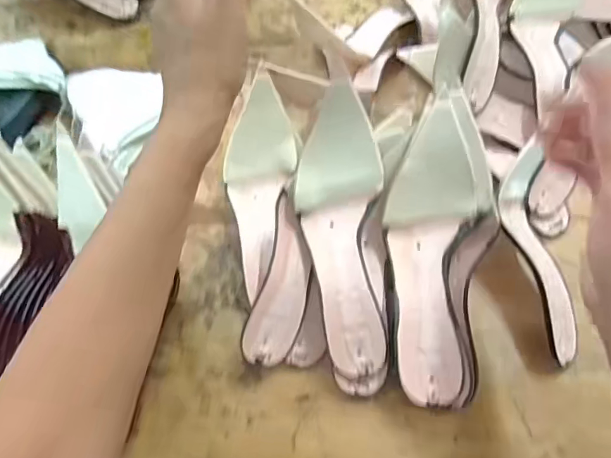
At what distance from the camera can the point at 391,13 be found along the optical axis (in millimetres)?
581

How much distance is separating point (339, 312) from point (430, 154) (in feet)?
0.486

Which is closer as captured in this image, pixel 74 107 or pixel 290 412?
pixel 290 412

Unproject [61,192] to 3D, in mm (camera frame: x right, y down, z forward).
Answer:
(-190, -28, 359)

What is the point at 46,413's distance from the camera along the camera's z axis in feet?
0.713

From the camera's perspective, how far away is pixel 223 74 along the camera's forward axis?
280 mm

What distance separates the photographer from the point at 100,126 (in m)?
0.538

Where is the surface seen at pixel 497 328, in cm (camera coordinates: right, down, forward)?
(17.4, 9.0, 41.7)

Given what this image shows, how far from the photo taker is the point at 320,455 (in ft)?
1.243

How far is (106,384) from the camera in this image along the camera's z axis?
0.783 feet

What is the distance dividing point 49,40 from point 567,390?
2.376 ft

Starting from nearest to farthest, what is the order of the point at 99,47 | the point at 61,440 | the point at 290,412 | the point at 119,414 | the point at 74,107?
the point at 61,440, the point at 119,414, the point at 290,412, the point at 74,107, the point at 99,47

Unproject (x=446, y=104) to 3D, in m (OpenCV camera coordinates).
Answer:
(0.106, -0.094, 0.347)

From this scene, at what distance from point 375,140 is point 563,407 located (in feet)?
0.890

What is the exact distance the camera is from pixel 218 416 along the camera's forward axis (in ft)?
1.301

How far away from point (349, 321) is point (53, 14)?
61.1 cm

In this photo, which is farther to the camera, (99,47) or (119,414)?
(99,47)

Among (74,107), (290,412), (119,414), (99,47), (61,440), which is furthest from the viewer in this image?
(99,47)

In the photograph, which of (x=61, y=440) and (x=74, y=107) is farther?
(x=74, y=107)

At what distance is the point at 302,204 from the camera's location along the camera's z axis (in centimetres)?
39.4

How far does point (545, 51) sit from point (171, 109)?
1.309 feet

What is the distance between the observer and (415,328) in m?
0.366

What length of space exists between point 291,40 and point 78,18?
0.302m
